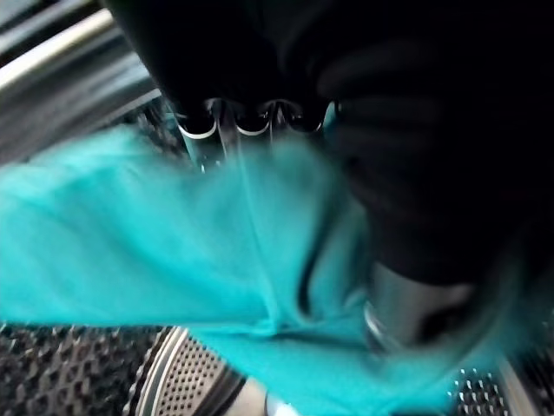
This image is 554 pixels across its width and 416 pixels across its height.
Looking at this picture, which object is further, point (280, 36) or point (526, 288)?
point (526, 288)

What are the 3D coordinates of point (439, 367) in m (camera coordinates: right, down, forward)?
(0.049, 0.049, 0.079)

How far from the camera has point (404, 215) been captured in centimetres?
7.9

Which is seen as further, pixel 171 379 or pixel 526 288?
pixel 171 379

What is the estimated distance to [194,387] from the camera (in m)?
0.43

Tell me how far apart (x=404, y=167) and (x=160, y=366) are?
47.4cm

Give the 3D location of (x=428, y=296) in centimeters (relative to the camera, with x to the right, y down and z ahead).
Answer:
(4.9, 2.9, 8.6)

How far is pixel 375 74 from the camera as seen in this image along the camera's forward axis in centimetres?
6.3

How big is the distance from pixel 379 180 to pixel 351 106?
0.02 meters

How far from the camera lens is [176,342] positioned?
434 millimetres

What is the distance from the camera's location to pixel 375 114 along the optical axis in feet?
0.23

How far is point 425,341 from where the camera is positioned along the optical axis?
102mm

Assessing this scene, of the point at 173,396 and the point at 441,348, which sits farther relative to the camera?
the point at 173,396

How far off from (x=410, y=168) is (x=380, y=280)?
4.0cm

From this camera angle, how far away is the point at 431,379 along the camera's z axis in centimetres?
7.5

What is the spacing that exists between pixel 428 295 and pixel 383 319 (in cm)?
2.4

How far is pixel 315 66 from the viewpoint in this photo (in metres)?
0.07
